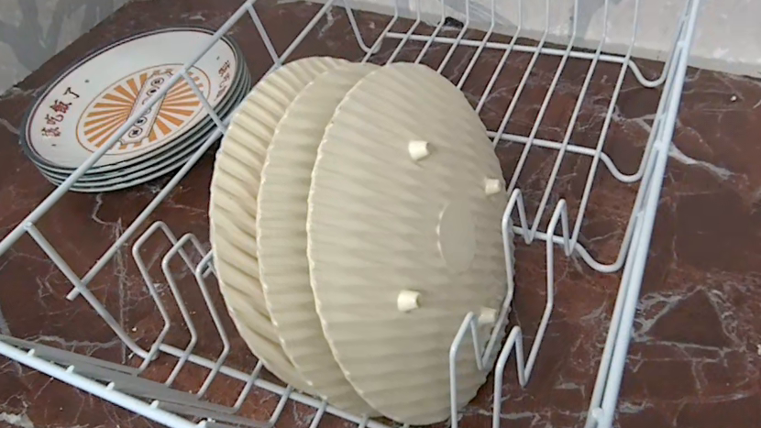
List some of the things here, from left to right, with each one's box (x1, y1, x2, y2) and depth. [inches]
white patterned plate: [22, 29, 242, 172], 23.2 in
beige ribbed plate: [209, 58, 348, 384], 11.7 in
beige ribbed plate: [256, 62, 377, 415], 10.9 in
beige ribbed plate: [307, 64, 508, 424], 12.0 in

